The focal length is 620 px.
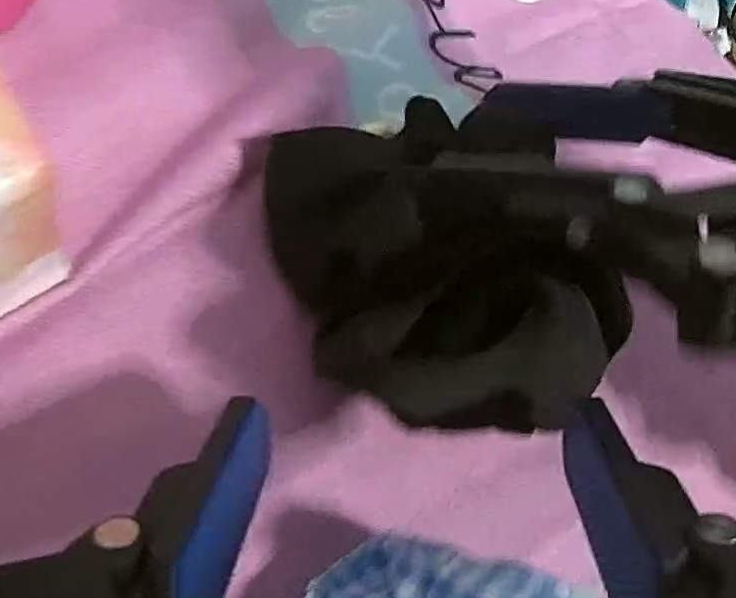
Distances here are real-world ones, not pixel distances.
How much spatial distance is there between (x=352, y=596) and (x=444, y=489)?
4.7 centimetres

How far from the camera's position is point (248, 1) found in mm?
202

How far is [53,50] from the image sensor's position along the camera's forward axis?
0.164 metres

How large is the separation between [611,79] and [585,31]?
3.5 centimetres

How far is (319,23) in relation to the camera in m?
0.210

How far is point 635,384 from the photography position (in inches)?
7.80

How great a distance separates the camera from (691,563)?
69mm

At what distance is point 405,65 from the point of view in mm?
218

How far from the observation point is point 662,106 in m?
0.160

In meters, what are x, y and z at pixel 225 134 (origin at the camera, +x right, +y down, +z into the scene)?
(-0.043, -0.048, 0.174)

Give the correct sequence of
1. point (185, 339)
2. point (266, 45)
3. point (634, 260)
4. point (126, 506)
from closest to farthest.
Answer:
point (634, 260)
point (126, 506)
point (185, 339)
point (266, 45)

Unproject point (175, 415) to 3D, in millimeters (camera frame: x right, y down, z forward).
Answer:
(-46, 28, 143)

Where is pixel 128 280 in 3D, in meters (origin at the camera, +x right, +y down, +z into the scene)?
(-0.062, -0.004, 0.151)

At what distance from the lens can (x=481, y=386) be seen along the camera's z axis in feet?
0.407

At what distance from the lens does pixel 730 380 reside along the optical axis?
0.218 metres

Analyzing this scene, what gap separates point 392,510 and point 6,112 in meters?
0.127

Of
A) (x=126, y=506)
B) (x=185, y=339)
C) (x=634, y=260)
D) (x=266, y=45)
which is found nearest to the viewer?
(x=634, y=260)

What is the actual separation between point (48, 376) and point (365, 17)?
0.541 ft

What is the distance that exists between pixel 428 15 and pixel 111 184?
0.482 ft

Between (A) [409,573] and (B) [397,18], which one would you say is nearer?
(A) [409,573]

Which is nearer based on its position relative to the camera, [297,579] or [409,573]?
[409,573]

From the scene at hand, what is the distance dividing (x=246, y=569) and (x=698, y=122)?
172 millimetres

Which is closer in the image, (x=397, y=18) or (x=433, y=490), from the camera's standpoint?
(x=433, y=490)
